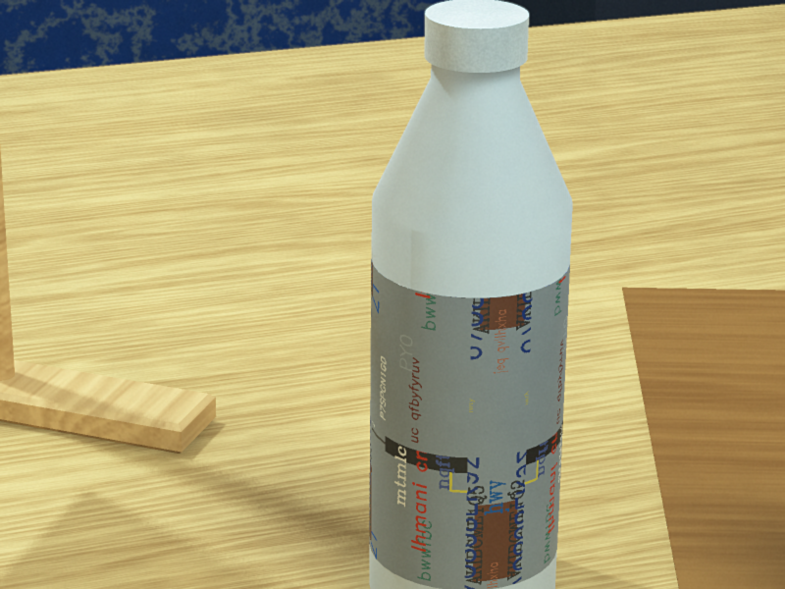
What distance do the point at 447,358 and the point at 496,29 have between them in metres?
0.10

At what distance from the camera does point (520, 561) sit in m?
0.69

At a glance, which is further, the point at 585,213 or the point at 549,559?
the point at 585,213

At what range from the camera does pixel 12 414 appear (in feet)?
2.69

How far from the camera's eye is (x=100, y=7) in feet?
12.54

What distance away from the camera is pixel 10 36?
3.83 m

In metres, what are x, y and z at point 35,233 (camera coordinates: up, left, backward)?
(0.027, 0.158, -0.992)

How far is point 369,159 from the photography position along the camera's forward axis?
3.552 ft

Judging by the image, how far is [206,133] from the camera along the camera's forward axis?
3.659ft

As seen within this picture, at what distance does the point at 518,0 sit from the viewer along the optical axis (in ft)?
9.85

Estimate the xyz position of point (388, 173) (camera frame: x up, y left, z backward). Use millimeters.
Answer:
(36, 1, -662)

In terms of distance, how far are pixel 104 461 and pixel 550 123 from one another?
0.41 meters

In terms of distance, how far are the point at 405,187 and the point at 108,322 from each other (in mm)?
283

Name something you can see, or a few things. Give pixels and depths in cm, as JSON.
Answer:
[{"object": "bottle", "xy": [468, 322], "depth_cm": 65.3}]

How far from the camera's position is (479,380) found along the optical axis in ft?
2.17

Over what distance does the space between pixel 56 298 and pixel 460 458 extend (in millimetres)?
305

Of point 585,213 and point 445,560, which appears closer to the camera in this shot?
point 445,560

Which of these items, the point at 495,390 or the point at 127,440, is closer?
the point at 495,390
